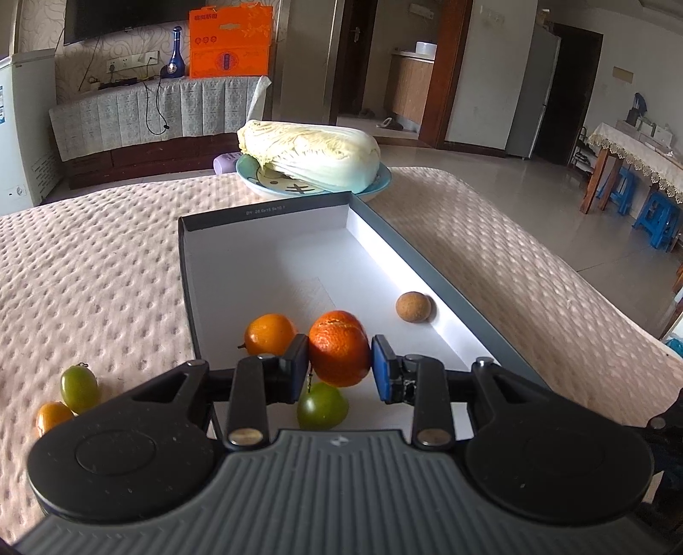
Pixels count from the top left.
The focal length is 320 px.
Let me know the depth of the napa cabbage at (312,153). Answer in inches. Approximately 14.0 inches.
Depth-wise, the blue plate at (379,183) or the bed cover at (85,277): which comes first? The bed cover, it seems.
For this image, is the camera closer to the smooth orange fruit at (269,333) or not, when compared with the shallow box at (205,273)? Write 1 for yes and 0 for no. 1
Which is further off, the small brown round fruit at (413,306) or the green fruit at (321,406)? Farther: the small brown round fruit
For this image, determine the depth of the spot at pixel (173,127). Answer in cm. I'd estimate 130.8 centimeters.
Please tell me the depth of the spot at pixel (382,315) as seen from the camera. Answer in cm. That's 24.1 centimeters.
